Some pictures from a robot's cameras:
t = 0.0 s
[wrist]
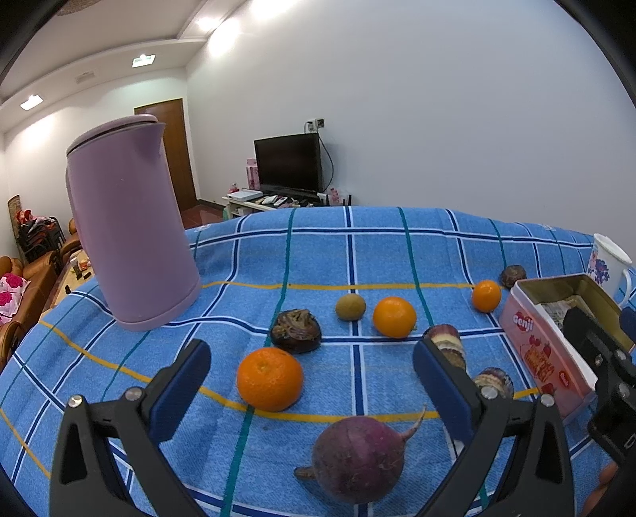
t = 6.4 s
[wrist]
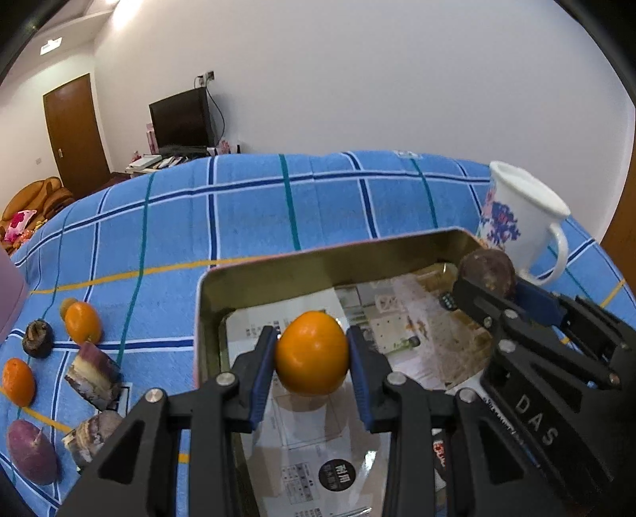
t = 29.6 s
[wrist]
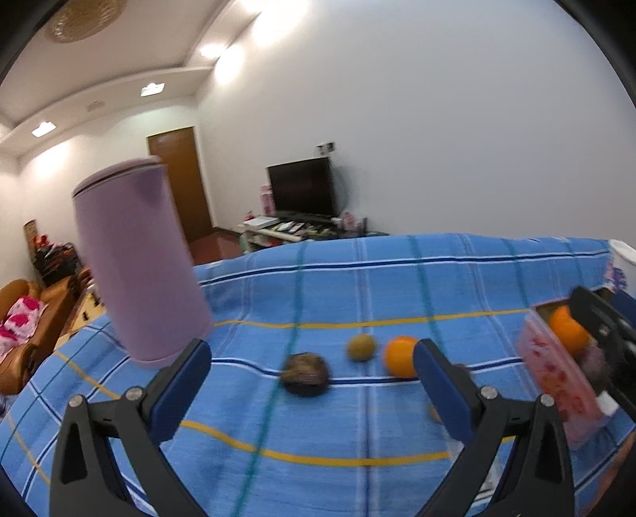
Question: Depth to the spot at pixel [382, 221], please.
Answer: I'd say 1.574 m.

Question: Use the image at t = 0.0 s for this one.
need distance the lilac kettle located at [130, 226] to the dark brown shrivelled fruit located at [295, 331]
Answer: ~0.193 m

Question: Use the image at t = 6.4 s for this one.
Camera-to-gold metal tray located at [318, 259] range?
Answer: 0.155 m from the camera.

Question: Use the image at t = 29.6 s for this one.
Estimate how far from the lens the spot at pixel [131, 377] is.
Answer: It's about 0.214 m away.

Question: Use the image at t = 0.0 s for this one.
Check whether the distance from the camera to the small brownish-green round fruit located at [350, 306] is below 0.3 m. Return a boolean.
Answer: true

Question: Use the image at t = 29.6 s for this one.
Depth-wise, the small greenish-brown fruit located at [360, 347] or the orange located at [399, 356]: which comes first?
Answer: The orange.

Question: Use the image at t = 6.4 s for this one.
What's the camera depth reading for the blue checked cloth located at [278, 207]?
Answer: The camera is 0.229 m from the blue checked cloth located at [278, 207].

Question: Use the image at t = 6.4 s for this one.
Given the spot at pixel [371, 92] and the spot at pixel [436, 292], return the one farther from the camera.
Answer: The spot at pixel [371, 92] lies farther out.

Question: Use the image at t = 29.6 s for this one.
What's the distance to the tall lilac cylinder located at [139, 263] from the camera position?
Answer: Looks like 0.203 m.

